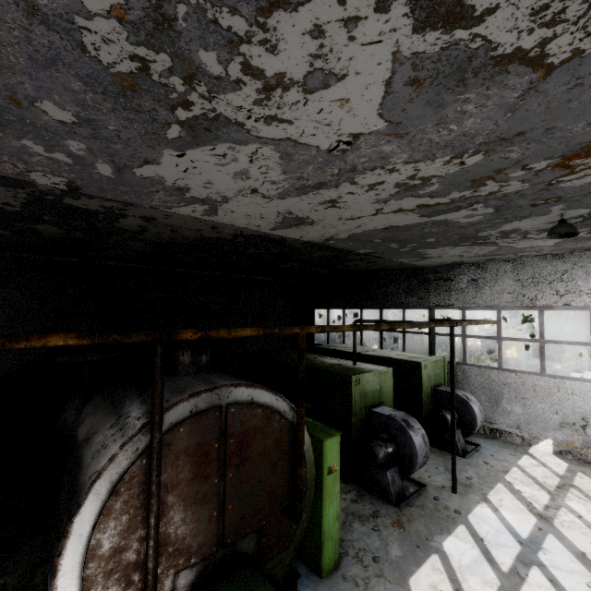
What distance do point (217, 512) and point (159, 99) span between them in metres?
5.05

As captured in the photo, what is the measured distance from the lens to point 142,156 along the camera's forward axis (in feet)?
13.4

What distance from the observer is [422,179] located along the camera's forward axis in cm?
468

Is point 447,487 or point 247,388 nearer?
point 247,388

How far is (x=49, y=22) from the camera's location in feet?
7.16

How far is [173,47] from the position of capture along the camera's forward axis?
7.80 ft

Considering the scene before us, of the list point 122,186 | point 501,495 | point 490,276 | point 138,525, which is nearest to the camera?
point 138,525

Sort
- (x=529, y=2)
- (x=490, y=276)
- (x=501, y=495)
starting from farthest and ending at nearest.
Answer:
1. (x=490, y=276)
2. (x=501, y=495)
3. (x=529, y=2)

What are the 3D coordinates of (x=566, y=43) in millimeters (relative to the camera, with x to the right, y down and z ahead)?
(2112, -1961, 2303)

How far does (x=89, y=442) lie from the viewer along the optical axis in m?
3.96

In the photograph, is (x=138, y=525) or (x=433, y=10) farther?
(x=138, y=525)

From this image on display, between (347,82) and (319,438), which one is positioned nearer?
(347,82)

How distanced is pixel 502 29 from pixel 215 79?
233 cm

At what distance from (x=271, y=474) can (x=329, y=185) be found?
15.5ft

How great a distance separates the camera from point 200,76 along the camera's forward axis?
267cm

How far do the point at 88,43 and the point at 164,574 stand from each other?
5532 millimetres

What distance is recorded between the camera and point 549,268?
412 inches

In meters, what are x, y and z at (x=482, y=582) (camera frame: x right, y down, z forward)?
(3.35, 5.13, 5.29)

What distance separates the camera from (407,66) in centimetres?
254

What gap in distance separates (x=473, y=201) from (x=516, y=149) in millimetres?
1879

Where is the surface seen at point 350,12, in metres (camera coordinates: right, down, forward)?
(0.39, -1.99, 2.08)

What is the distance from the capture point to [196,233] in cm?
812

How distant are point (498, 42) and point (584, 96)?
4.39 feet
